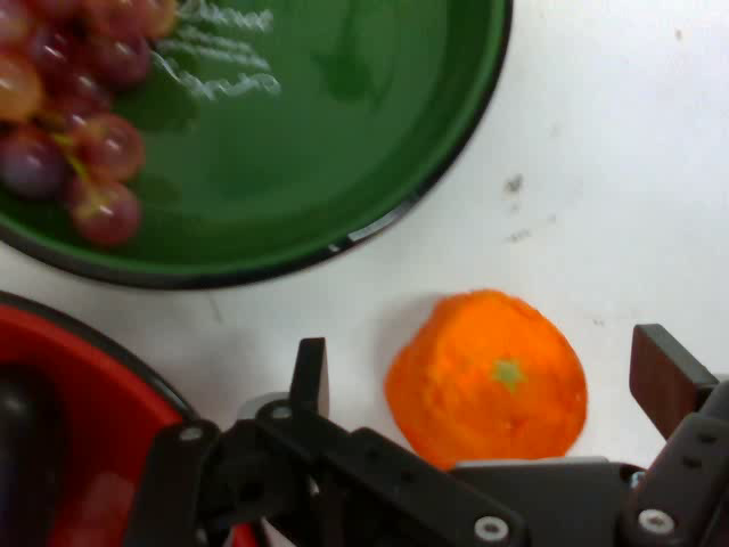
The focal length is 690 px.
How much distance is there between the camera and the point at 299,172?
9.81 inches

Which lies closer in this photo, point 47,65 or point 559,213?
point 47,65

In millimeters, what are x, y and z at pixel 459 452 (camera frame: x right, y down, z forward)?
(27, 51, 195)

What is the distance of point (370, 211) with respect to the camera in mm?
222

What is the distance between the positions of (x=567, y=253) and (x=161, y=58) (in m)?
0.166

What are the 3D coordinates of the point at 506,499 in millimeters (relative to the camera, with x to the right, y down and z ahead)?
(22, 36, 109)

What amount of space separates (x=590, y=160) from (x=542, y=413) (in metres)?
0.113

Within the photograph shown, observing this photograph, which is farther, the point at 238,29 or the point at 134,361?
the point at 238,29

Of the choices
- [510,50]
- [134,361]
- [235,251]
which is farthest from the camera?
[510,50]

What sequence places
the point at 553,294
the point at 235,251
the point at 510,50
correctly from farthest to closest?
the point at 510,50
the point at 553,294
the point at 235,251

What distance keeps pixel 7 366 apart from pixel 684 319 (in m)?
0.226

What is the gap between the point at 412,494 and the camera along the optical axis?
0.337 ft

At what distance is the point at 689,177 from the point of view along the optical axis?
0.867ft

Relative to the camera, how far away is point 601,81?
0.271 metres

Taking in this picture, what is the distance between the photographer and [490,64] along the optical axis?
0.236m

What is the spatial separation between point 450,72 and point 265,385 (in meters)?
0.129

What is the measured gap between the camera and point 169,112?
25.2 cm

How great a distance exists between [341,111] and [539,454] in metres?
0.139

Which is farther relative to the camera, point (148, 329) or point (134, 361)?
point (148, 329)

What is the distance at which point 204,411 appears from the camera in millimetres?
234

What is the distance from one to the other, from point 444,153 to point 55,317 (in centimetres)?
13.0

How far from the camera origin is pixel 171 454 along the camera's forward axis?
12.2 cm

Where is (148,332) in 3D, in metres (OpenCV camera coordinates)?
(-0.075, 0.021, 0.238)
